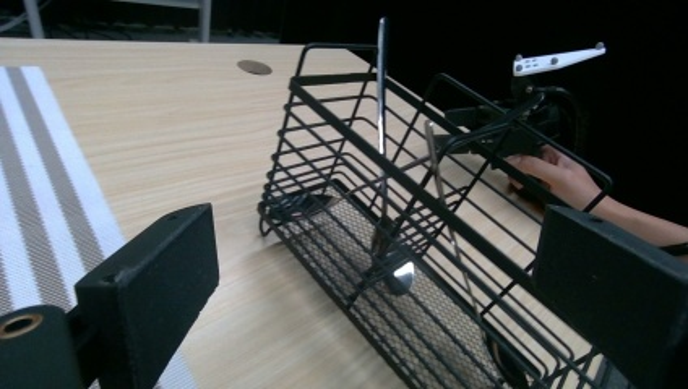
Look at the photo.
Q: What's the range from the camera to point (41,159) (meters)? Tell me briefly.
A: Roughly 0.266m.
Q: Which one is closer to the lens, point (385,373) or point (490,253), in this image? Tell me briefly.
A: The closer one is point (490,253).
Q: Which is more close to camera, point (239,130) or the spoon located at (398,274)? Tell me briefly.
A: The spoon located at (398,274) is in front.
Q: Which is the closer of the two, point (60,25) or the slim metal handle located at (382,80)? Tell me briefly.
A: The slim metal handle located at (382,80) is closer.
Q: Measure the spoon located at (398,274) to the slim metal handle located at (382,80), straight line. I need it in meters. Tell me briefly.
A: Best guess: 0.130m.
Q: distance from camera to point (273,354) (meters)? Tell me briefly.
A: About 0.208m from the camera.
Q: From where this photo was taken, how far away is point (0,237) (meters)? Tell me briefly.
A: The depth is 0.212m.
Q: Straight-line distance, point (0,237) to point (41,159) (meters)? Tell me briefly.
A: Roughly 0.078m in a straight line.
